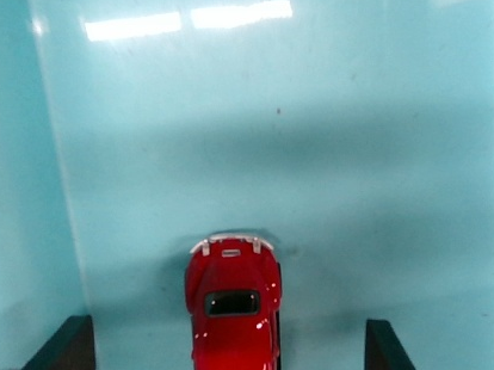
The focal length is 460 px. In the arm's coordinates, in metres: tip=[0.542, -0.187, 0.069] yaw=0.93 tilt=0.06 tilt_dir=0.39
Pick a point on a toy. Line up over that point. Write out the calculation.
Toy: at (233, 281)
Going straight down, the gripper lands at: (234, 309)
Gap right in the picture ≈ 0.001 m
Gap up in the picture ≈ 0.009 m
Picture right, in the arm's axes = (cos(yaw), sin(yaw)) = (cos(0.93), sin(0.93)) = (0.598, 0.802)
Picture up, in the arm's axes = (-sin(yaw), cos(yaw)) = (-0.802, 0.598)
Move = gap right × picture right + gap up × picture up = 0.001 × (0.598, 0.802) + 0.009 × (-0.802, 0.598) = (-0.007, 0.006) m
New position = tip + move = (0.542, -0.187) + (-0.007, 0.006) = (0.535, -0.181) m
Length of the move = √((-0.007)² + 0.006²) = 0.009 m
Lined up already (within 0.02 m)? 0.009 < 0.02, so yes
